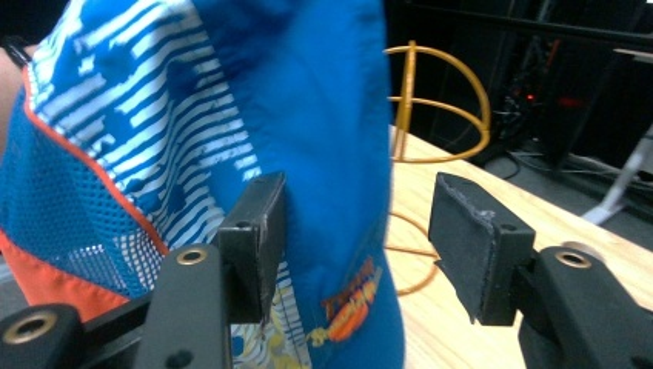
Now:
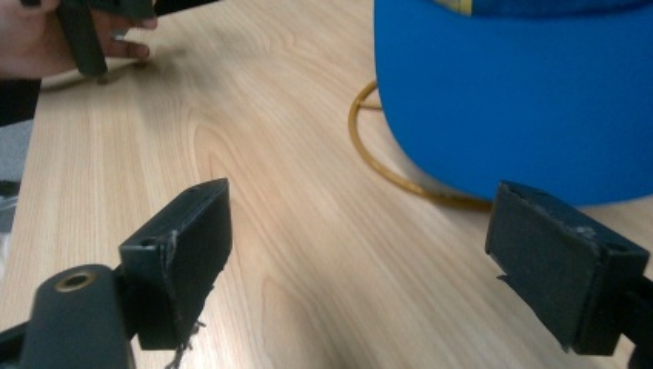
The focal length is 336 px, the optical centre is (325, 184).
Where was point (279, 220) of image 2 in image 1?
hidden
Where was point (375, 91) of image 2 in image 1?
hidden
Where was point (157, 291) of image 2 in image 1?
on the gripper
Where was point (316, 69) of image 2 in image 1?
hidden
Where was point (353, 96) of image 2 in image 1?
hidden
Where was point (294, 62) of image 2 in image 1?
hidden
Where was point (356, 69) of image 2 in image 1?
hidden
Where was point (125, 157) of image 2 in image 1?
hidden
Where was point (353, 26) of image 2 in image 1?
hidden
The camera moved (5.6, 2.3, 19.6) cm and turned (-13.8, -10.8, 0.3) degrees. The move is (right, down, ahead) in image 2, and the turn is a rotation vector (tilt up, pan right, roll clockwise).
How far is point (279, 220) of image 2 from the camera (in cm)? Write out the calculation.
In image 1: hidden, so can't triangulate
Estimated depth ≈ 18.8 cm
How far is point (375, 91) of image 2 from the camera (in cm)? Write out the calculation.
In image 1: hidden, so can't triangulate
Estimated depth ≈ 26.8 cm
